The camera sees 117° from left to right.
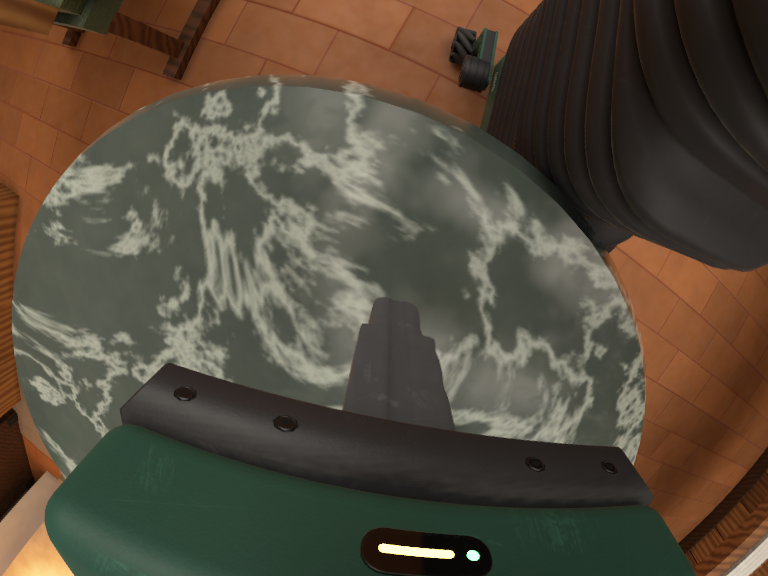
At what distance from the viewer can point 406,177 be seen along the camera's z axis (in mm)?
367

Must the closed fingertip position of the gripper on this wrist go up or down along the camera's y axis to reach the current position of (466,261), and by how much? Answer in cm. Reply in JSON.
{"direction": "up", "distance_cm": 4.5}

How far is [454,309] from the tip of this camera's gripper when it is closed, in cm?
23.6

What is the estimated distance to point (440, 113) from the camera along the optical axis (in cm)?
36.3

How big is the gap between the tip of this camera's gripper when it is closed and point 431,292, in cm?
22.4

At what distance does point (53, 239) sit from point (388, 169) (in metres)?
0.500

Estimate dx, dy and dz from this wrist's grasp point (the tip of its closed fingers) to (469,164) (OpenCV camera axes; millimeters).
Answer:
(83, -141, 175)

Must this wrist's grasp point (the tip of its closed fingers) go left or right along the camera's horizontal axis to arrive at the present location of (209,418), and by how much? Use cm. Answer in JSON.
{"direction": "left", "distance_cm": 3.5}

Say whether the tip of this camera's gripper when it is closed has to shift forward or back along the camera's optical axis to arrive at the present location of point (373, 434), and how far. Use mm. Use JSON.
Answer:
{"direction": "back", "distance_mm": 117}

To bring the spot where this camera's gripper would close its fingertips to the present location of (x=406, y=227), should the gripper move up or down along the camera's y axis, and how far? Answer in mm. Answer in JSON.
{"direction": "up", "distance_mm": 79}

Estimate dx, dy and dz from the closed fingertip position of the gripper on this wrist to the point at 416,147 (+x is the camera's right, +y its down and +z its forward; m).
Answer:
(0.029, -0.157, 0.173)

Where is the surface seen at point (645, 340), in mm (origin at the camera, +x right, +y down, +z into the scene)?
(1078, 216, 1285)

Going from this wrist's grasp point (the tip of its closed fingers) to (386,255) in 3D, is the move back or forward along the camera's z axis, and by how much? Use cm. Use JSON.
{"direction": "forward", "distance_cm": 20.9}

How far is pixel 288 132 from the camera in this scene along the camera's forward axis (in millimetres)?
357

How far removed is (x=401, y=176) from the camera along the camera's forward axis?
367 millimetres

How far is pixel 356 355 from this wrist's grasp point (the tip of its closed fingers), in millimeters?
67

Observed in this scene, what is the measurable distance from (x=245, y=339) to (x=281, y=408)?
39.6 centimetres

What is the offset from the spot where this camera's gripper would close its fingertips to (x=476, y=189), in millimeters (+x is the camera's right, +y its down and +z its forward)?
(91, -117, 183)

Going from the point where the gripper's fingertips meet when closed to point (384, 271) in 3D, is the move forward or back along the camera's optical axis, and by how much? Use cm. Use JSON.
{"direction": "forward", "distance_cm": 21.4}

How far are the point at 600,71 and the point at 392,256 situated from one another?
275 mm
